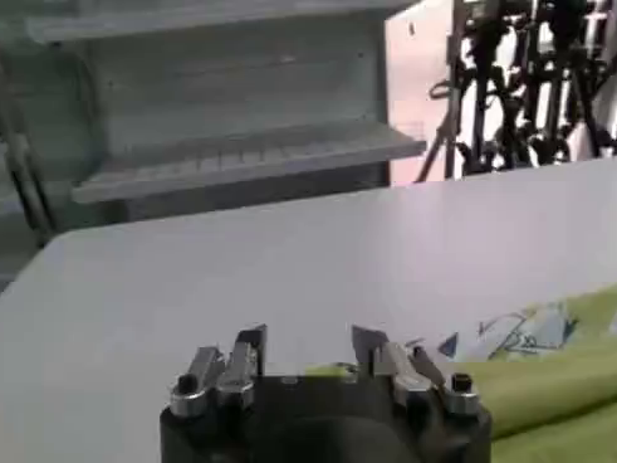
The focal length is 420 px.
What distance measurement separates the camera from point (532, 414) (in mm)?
235

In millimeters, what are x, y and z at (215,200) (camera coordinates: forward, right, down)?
(1347, -307, -101)

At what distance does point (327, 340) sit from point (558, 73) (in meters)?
1.327

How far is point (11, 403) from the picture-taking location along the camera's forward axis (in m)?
0.273

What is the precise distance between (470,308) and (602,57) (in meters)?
1.581

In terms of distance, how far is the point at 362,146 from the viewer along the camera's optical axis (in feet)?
3.610

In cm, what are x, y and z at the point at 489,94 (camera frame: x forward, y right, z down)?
(117.9, 50.0, -37.9)

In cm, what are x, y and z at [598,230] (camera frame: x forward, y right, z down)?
(44.1, 29.6, -0.1)

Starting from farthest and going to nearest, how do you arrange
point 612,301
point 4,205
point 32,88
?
point 32,88, point 4,205, point 612,301

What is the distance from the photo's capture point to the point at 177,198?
4.336 feet

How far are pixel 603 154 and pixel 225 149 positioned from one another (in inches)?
50.79

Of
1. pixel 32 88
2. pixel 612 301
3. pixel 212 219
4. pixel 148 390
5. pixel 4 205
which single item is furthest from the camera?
pixel 32 88

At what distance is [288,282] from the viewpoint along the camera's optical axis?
1.293ft

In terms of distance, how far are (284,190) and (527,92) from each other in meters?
0.778

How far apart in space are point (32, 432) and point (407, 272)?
12.53 inches

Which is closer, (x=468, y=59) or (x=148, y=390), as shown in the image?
(x=148, y=390)

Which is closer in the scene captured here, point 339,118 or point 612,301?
point 612,301

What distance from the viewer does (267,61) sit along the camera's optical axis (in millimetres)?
1260

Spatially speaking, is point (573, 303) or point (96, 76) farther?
point (96, 76)

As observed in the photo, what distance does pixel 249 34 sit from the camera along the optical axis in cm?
122.4

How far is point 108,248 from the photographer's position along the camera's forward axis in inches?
19.27

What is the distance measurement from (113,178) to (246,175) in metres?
0.342

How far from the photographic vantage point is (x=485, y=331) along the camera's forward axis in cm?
29.4
